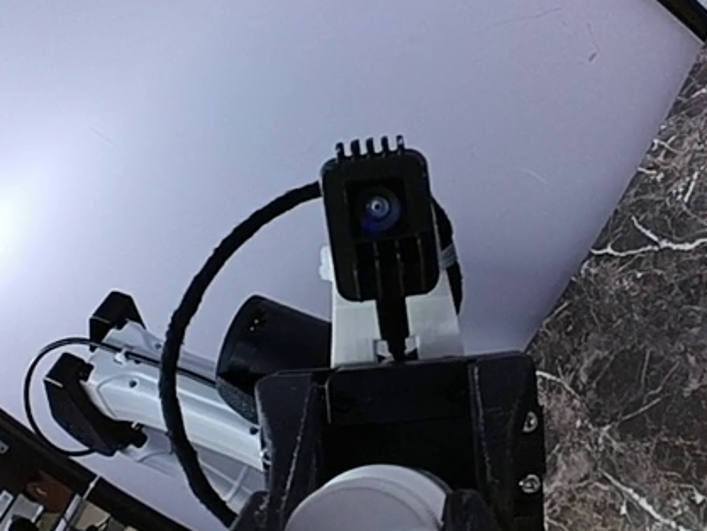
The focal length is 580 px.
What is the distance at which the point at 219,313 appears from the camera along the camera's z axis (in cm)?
70.2

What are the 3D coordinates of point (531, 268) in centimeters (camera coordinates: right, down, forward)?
(22.7, 0.6, 72.0)

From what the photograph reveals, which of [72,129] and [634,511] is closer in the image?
[634,511]

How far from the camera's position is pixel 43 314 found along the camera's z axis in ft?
2.289

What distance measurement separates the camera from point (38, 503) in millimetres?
819

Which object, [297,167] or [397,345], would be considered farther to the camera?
[297,167]

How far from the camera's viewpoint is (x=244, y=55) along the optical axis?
0.658 metres

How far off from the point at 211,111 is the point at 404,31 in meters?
0.254

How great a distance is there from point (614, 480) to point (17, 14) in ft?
2.772

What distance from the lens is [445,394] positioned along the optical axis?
0.191m

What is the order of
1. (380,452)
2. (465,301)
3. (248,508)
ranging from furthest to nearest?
(465,301)
(380,452)
(248,508)

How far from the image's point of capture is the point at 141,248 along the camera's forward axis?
69.0 cm

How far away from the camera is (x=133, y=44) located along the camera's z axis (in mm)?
646

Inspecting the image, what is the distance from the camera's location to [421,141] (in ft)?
2.257

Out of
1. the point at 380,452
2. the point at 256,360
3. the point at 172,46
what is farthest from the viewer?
the point at 172,46

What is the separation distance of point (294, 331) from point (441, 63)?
1.626ft

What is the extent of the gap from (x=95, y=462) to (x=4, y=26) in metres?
0.608

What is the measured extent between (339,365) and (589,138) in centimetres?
61.3

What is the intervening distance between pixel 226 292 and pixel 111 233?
0.165 metres

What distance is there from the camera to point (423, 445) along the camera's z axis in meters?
0.192

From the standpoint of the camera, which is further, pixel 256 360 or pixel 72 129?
pixel 72 129

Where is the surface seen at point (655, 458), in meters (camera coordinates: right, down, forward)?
(0.227, 0.150, 0.385)

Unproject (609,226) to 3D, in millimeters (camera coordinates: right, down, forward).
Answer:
(306, -43, 649)
